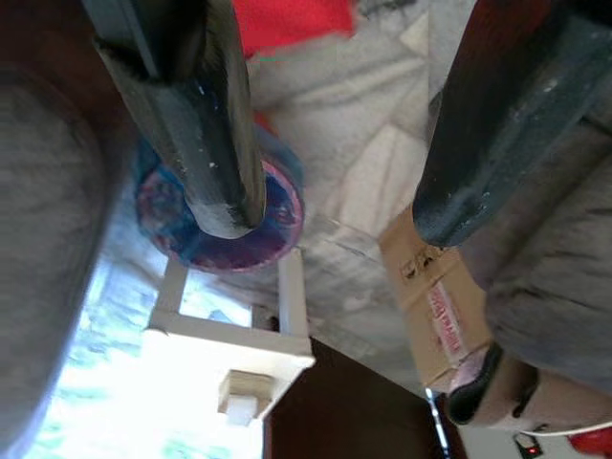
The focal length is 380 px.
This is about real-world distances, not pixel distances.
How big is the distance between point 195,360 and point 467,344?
548mm

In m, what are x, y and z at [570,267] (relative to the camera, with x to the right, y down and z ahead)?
(0.263, 0.035, 0.372)

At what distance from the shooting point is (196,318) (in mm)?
769

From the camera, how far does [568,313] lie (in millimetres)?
379

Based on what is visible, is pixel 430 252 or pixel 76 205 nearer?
pixel 76 205

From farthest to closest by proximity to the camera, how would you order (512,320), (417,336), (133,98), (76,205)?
(417,336), (512,320), (76,205), (133,98)

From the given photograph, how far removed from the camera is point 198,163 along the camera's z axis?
0.064 metres

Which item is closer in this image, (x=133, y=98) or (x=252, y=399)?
(x=133, y=98)

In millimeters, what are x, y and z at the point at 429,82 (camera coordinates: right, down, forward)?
(257, -316, 790)

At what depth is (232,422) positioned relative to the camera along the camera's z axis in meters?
0.839

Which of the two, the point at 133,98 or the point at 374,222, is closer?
the point at 133,98

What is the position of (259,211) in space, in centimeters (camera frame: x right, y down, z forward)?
(-1.2, -0.5, 9.6)

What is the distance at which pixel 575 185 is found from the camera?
0.413m

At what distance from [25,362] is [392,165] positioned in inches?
30.95

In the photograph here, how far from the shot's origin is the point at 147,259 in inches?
42.42

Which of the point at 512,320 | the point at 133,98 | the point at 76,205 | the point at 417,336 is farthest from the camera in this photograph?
the point at 417,336

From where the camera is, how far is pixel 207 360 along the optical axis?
2.602 feet

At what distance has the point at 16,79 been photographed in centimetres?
24.4

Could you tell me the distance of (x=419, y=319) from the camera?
0.842 metres

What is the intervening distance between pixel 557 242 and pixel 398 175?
57.3 cm

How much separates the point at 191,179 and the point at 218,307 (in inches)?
48.49

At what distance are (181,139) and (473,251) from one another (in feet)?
1.737

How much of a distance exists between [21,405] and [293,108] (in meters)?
0.684
